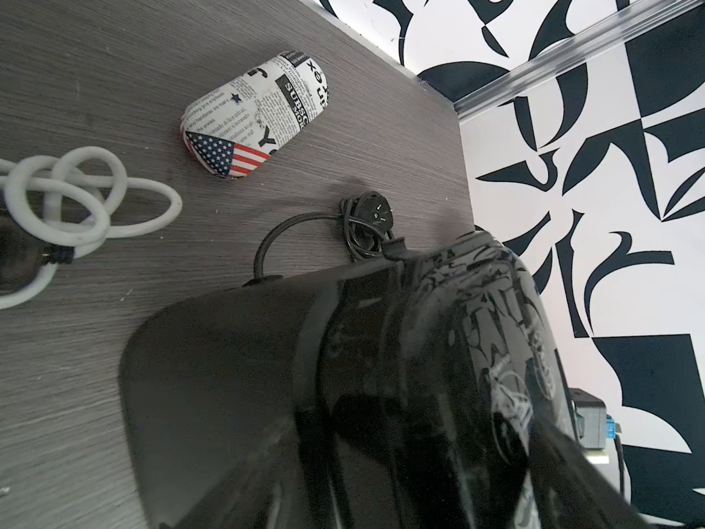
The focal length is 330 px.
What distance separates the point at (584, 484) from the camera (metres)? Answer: It's roughly 0.069 metres from the lens.
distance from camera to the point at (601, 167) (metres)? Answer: Depth: 0.506 metres.
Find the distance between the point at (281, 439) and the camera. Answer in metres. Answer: Close to 0.083 metres.
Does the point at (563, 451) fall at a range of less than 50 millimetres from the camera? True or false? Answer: false
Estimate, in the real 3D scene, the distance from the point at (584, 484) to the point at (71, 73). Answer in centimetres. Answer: My estimate is 33.7 centimetres.
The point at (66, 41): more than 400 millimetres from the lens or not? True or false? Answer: false
